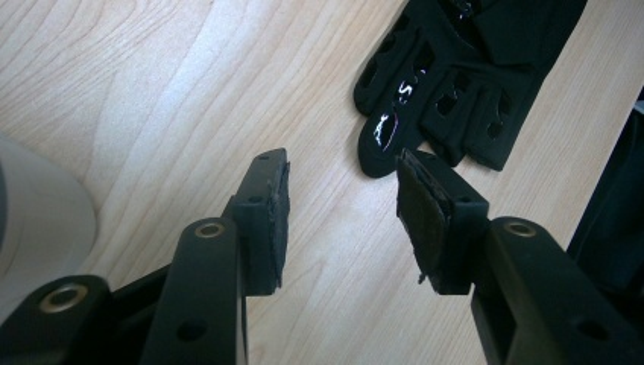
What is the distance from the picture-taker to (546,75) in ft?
0.670

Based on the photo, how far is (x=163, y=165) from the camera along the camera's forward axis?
153 millimetres

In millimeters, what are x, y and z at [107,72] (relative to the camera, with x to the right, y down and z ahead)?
(-100, -51, 153)

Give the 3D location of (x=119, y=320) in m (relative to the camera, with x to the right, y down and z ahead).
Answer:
(-0.039, 0.027, 0.064)

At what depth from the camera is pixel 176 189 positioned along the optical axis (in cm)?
15.2

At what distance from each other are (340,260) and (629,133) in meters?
0.250

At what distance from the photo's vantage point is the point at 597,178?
0.213 meters

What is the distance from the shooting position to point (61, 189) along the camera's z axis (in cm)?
11.5

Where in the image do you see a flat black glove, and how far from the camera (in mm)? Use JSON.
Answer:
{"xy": [448, 84], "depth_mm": 179}

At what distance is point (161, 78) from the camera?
15.8 centimetres

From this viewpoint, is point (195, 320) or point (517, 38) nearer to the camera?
point (195, 320)

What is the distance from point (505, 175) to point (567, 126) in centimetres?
6.2

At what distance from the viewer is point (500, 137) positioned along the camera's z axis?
184 mm

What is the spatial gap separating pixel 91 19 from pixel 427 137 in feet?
0.575

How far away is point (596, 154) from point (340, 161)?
0.177 m

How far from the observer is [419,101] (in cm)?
17.4

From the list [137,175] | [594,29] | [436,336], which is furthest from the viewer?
[594,29]

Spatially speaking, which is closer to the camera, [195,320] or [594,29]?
[195,320]
